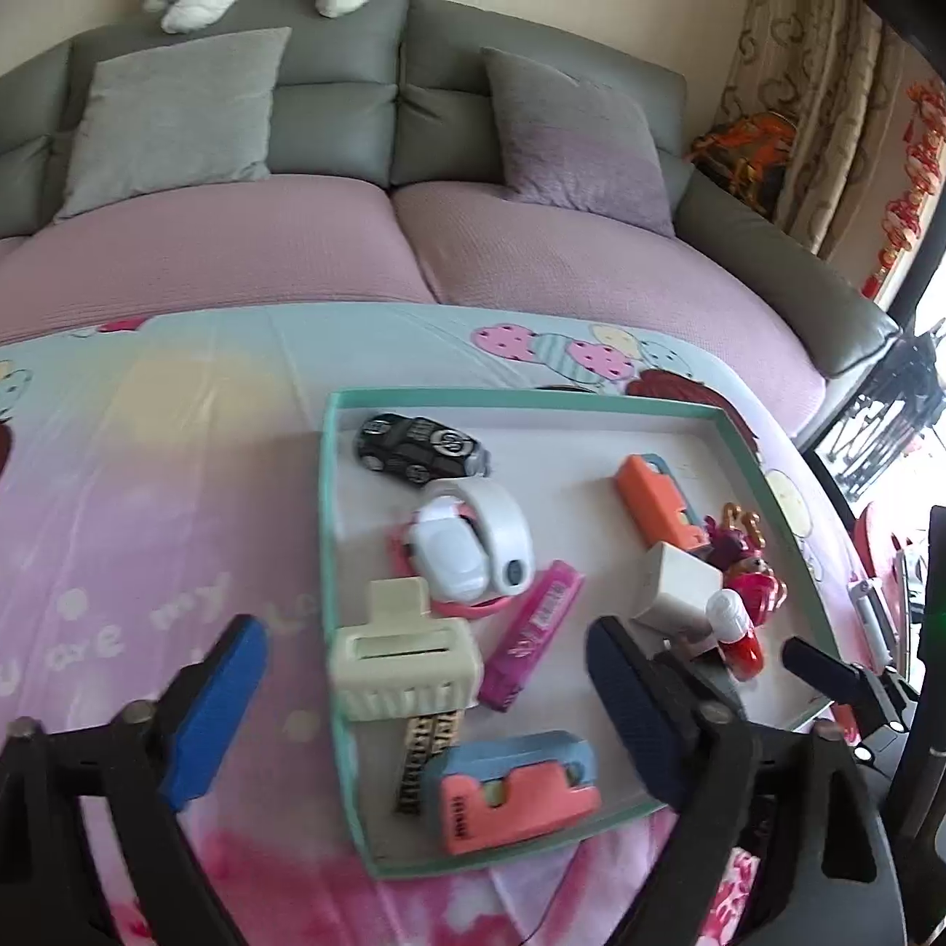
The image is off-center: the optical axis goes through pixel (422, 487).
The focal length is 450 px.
pos of the black toy car relative to cam, x right, y forward, z up, in centimetres
(-0.1, 22.4, 2.8)
What is the camera-relative position of the cream hair clip, in centimetres, with the axes x right, y forward, z up?
(-0.8, 14.4, -5.6)
